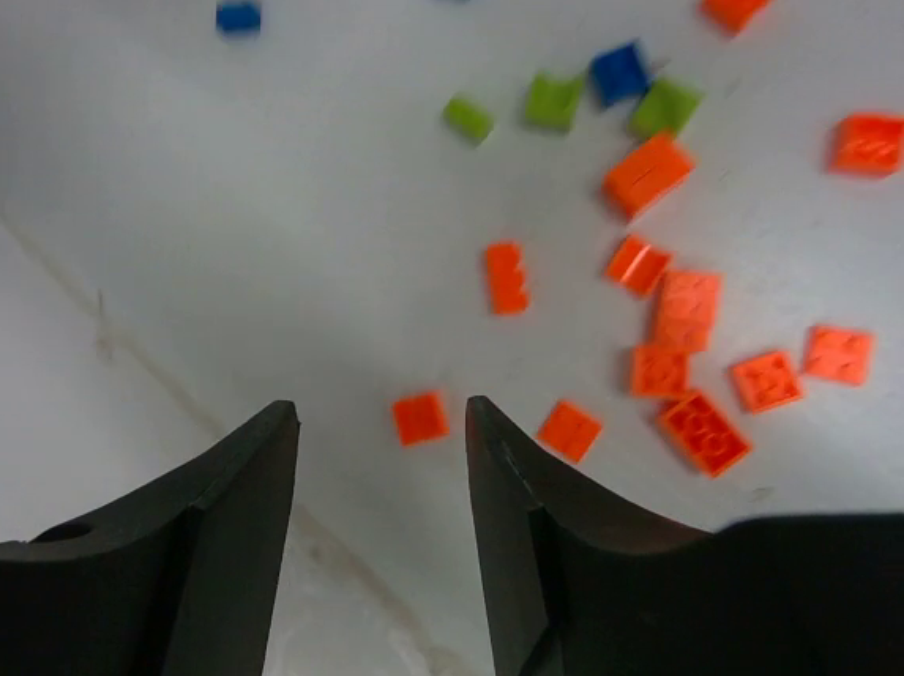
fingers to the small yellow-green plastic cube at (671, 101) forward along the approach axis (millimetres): 100
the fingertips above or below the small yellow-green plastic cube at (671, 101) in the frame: below
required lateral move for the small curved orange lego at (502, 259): right
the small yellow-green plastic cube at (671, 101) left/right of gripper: right
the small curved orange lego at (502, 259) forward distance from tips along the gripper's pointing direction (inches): 2.8
